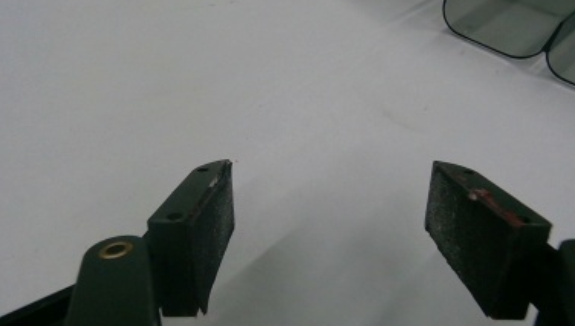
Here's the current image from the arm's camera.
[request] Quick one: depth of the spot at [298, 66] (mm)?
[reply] The distance between the lens and the spot at [298, 66] is 186mm.
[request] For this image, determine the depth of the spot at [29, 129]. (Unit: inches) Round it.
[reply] The depth of the spot at [29, 129] is 7in.
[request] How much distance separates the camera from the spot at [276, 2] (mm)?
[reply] From where the picture was taken, the spot at [276, 2] is about 231mm away.
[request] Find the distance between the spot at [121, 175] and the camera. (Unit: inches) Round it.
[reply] The z-distance from the camera to the spot at [121, 175] is 6in.
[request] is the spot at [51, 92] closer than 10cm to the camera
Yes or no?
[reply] No.
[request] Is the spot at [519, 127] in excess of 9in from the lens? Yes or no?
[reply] No.
